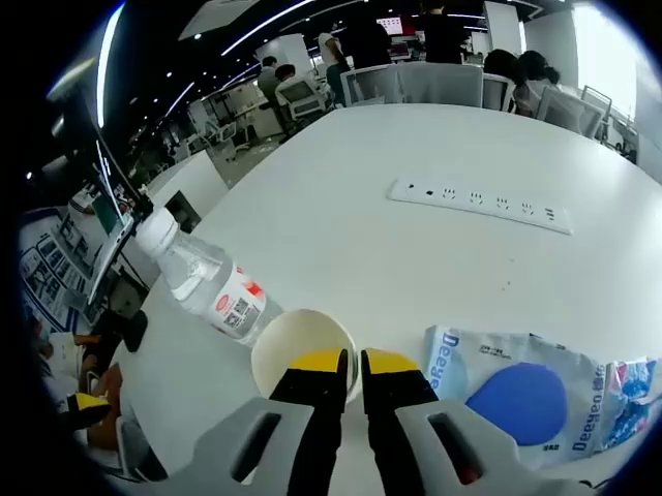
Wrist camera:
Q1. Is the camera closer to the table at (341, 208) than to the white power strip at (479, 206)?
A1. No.

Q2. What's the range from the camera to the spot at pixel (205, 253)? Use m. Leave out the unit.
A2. 0.132

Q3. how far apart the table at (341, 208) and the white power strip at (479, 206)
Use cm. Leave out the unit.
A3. 21.6

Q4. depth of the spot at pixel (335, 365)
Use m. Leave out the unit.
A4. 0.089

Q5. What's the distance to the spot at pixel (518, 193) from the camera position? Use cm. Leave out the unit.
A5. 27.4

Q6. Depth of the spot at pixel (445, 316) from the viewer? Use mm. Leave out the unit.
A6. 199

